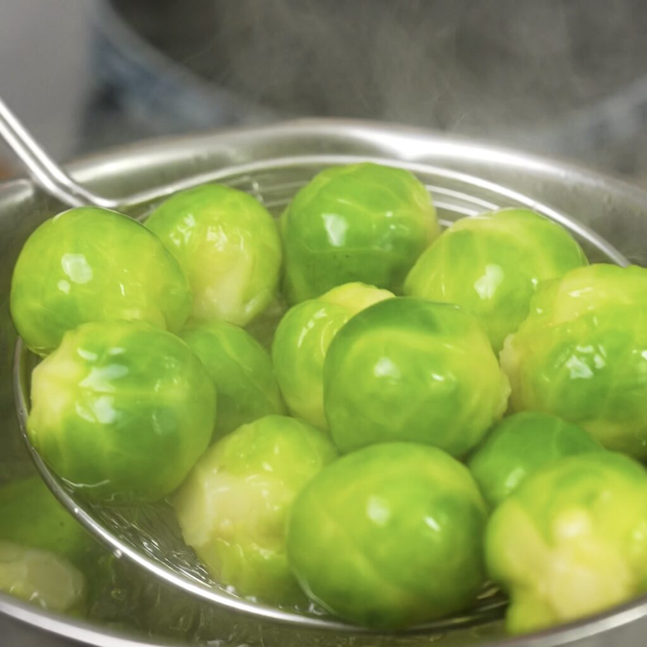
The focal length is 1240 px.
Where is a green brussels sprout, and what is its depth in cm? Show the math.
Location: (390, 536)
Opposite edges: (287, 547), (483, 526)
Size in the image = √((483 − 287)² + (547 − 526)²) = 197 px
Real size ≈ 3.4 cm
Distance from the camera = focal length × real size / size in the image = 1240 × 3.4 / 197 = 21.4 cm
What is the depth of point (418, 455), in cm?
21.9
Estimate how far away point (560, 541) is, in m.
0.203
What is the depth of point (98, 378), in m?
0.235
